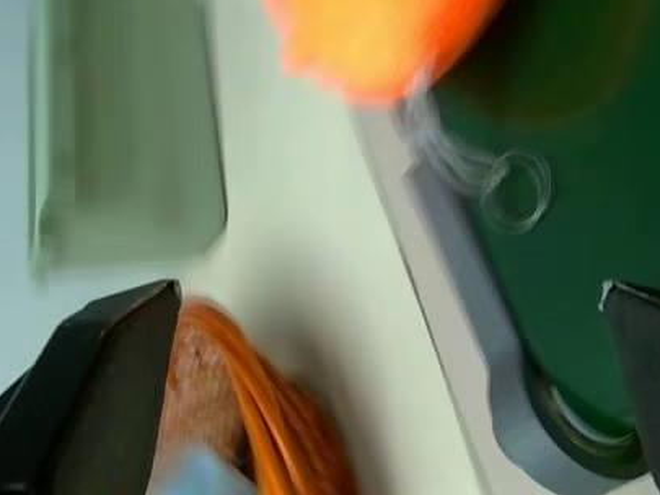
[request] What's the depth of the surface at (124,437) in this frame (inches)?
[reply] About 3.0 in
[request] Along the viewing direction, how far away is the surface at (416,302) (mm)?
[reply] About 289 mm
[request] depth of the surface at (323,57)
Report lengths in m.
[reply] About 0.190 m
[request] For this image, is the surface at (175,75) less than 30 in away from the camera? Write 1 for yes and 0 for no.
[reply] 1
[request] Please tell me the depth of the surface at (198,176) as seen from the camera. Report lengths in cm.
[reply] About 52.1 cm
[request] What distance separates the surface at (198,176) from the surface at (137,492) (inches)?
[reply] About 17.9 in
